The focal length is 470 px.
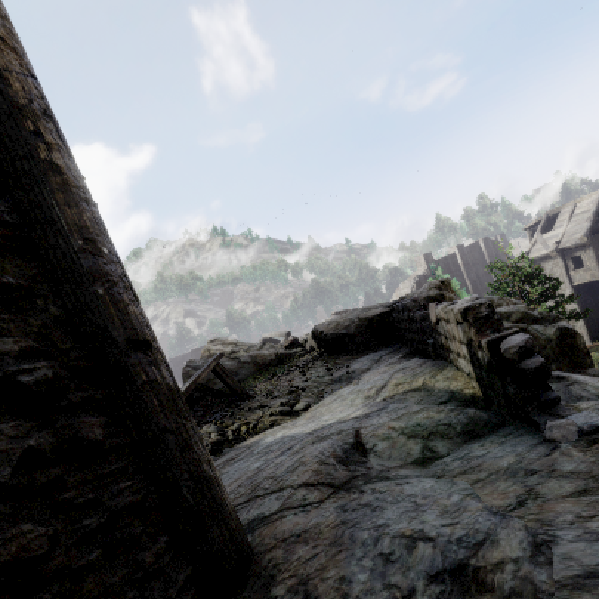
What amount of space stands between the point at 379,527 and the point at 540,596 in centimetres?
76

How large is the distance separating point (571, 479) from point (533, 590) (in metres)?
0.75

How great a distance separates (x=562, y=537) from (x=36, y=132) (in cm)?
254

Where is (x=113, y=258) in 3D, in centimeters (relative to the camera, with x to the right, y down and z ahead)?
(-83, -18, 213)

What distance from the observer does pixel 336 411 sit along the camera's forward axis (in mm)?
5100

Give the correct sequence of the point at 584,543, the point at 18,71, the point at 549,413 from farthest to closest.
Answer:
1. the point at 549,413
2. the point at 18,71
3. the point at 584,543

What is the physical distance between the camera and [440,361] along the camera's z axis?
18.3 ft

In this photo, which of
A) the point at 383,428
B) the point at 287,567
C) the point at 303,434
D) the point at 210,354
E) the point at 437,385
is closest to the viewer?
the point at 287,567

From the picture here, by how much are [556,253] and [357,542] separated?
37.4m

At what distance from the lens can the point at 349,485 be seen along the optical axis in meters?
2.58

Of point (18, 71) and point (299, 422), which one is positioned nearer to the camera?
point (18, 71)

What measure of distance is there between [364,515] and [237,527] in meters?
0.58

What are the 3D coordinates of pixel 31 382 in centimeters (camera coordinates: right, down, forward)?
(-87, 27, 155)

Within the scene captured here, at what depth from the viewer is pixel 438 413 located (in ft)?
10.9

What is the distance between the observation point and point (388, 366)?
22.1 ft

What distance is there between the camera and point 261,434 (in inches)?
215

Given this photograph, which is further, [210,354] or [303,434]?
[210,354]

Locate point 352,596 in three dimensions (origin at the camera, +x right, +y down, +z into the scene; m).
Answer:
(0.19, 1.04, 1.61)

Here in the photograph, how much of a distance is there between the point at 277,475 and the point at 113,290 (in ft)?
5.91

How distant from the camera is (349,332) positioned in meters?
9.80

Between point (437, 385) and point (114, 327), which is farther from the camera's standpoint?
point (437, 385)

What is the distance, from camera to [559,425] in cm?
233

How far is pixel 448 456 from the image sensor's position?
8.96 ft
